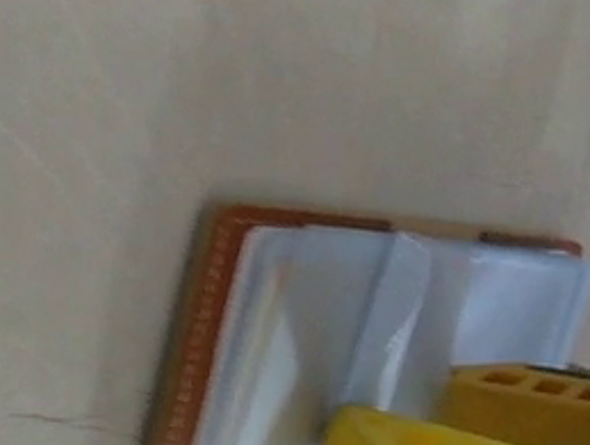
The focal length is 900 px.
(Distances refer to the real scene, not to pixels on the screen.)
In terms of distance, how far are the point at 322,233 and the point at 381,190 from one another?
0.092 feet

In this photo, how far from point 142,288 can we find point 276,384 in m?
0.044

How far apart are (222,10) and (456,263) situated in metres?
0.103

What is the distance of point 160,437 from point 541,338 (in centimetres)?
14.0

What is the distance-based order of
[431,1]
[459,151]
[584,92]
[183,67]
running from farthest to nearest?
[584,92]
[459,151]
[431,1]
[183,67]

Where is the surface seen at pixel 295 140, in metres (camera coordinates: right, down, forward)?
(0.000, -0.018, 0.193)

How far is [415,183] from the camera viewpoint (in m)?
0.229

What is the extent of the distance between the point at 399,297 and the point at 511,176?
0.060m

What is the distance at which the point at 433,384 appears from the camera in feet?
0.804

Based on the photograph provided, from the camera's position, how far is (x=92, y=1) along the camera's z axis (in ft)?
0.483

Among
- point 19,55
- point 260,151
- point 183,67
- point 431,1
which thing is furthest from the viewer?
point 431,1

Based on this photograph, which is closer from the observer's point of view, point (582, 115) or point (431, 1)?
point (431, 1)

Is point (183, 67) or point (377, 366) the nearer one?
point (183, 67)

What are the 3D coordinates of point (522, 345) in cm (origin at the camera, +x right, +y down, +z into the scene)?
(6.6, 3.6, 27.5)

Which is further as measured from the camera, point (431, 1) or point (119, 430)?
point (431, 1)

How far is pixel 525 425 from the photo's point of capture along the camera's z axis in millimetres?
225

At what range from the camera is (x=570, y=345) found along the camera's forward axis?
0.300m

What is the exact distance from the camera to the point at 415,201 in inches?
9.11

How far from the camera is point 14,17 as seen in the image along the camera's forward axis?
13.8cm

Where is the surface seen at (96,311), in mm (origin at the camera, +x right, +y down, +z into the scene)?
(-38, 17, 168)

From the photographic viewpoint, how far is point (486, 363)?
248 mm

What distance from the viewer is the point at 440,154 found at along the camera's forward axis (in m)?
0.233
